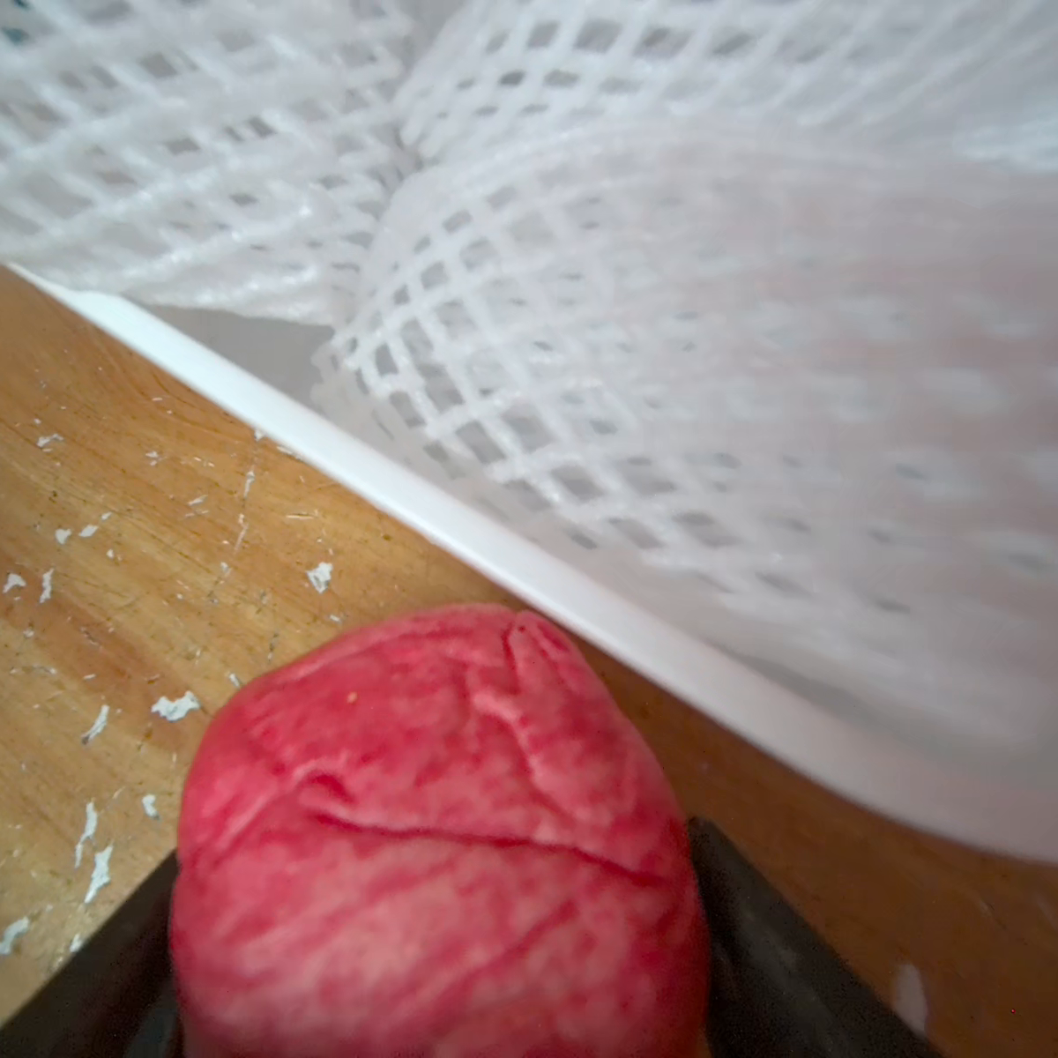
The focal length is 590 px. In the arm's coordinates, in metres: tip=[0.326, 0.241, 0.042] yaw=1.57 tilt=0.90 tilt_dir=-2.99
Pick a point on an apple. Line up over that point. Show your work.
Apple: at (432, 824)
Spot straight below the gripper: (458, 853)
Gap right in the image: about 0.003 m
Gap up in the image: about 0.005 m
Image right, in the arm's axes = (cos(yaw), sin(yaw)) = (cos(1.57), sin(1.57)) = (0.001, 1.000)
Image up, in the arm's axes = (-sin(yaw), cos(yaw)) = (-1.000, 0.001)
Move = gap right * image right + gap up * image up = 0.003 * (0.001, 1.000) + 0.005 * (-1.000, 0.001) = (-0.005, 0.003) m
Target = tip + move = (0.326, 0.241) + (-0.005, 0.003) = (0.321, 0.244) m
Distance to move = sqrt((-0.005)^2 + 0.003^2) = 0.006 m
Lined up already (within 0.02 m)? 0.006 < 0.02, so yes
